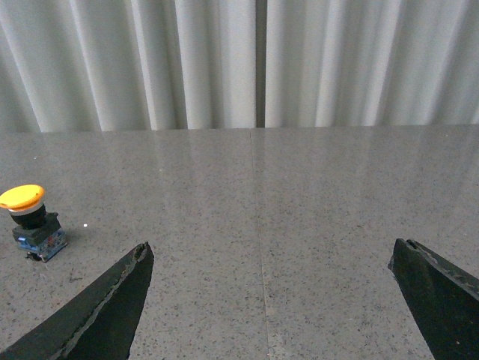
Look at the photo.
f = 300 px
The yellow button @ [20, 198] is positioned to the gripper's left.
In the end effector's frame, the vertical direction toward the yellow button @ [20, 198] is down.
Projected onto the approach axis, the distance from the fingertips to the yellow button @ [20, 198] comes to 17 cm.
